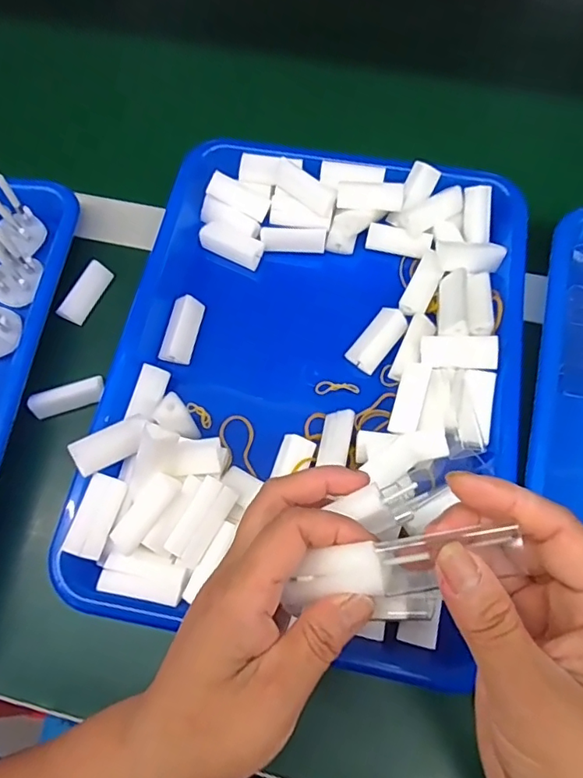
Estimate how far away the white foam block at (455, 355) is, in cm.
32.7
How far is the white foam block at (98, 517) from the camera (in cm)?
29.8
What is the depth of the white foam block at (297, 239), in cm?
38.1
